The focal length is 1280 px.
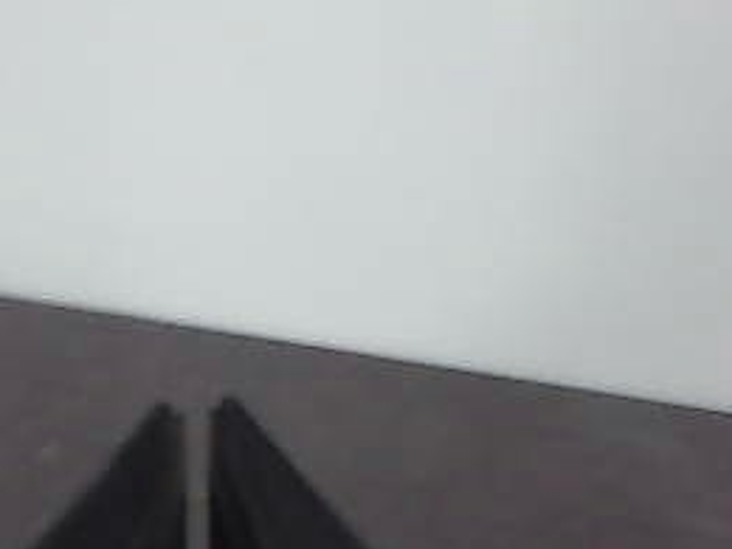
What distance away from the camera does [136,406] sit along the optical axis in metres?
0.725

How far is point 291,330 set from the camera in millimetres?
833

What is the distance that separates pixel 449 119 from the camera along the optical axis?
788 millimetres

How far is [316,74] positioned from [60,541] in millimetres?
680

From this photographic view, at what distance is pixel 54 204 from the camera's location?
0.768 meters

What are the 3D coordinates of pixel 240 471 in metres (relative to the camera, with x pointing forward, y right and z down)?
(0.107, -0.010, 0.016)

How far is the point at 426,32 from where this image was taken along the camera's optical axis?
0.761m

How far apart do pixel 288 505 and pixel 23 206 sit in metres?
0.696

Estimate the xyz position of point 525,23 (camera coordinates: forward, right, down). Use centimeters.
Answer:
(77.0, 9.5, -15.0)

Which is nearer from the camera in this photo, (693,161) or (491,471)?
(491,471)

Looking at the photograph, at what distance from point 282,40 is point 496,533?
11.77 inches

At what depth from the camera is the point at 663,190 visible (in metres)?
0.833

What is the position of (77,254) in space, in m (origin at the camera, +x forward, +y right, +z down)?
(0.785, -0.179, -0.011)

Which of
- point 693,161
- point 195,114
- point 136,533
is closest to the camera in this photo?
point 136,533

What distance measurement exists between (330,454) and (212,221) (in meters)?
0.161

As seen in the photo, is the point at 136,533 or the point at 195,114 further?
the point at 195,114

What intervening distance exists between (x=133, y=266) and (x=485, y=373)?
245 mm

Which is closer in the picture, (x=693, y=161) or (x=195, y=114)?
(x=195, y=114)

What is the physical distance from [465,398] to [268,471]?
73.9 centimetres

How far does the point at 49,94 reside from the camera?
2.417 feet

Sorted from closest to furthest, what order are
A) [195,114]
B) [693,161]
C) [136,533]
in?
1. [136,533]
2. [195,114]
3. [693,161]

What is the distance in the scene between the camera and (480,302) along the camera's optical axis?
0.846m

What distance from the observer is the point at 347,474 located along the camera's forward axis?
0.724 m
